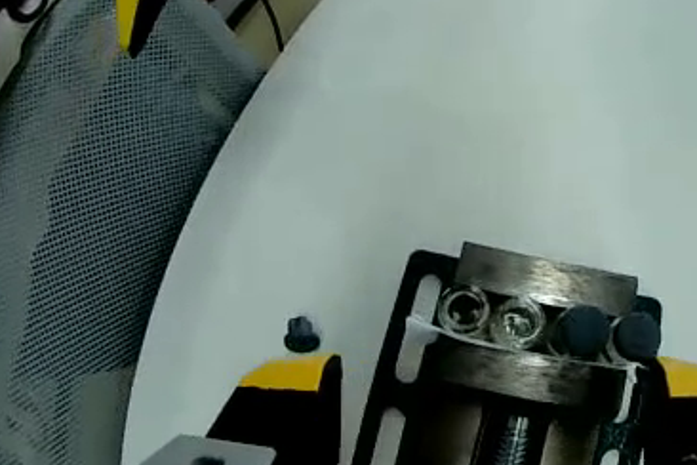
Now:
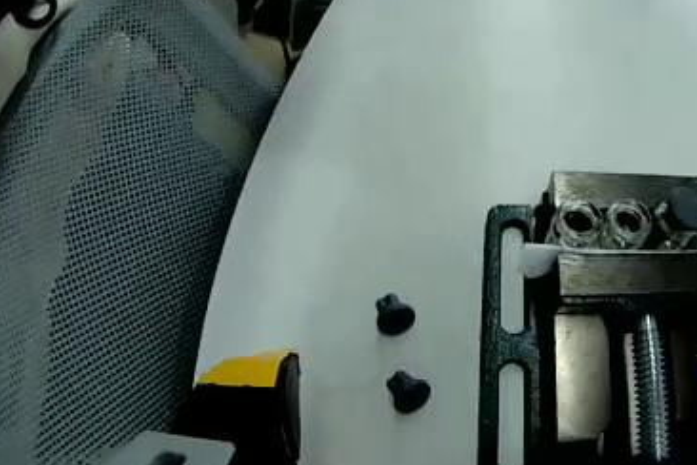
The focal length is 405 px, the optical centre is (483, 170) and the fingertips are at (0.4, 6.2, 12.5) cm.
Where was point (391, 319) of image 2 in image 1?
[297, 341]
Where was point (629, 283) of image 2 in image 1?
[506, 383]
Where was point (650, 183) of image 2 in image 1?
[571, 275]
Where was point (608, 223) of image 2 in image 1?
[499, 317]
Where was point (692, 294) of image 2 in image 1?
[578, 407]
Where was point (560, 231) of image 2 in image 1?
[446, 314]
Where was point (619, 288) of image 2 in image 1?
[494, 386]
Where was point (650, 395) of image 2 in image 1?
out of view
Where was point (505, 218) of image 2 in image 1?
[427, 264]
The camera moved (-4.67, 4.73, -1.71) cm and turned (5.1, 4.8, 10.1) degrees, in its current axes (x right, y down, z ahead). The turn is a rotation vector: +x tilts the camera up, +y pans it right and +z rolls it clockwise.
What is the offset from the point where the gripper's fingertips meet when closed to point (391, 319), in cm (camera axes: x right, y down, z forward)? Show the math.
In image 1: (297, 341)
Lens distortion: too large to triangulate
Estimated depth ≈ 17.4 cm
Right of the camera ≈ -4.2 cm
Down from the camera ≈ 6.9 cm
From the fingertips = (right, down, depth) - fingertips = (-4.2, 6.9, 17.4) - (0.4, 6.2, 12.5) = (-4.6, 0.7, 4.9) cm
Between the fingers? no
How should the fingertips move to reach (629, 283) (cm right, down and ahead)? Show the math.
In image 1: (506, 383)
Lens distortion: too large to triangulate
Estimated depth ≈ 15.3 cm
Right of the camera ≈ 5.9 cm
Down from the camera ≈ 4.6 cm
From the fingertips = (right, down, depth) - fingertips = (5.9, 4.6, 15.3) - (0.4, 6.2, 12.5) = (5.5, -1.6, 2.8) cm
Between the fingers? no
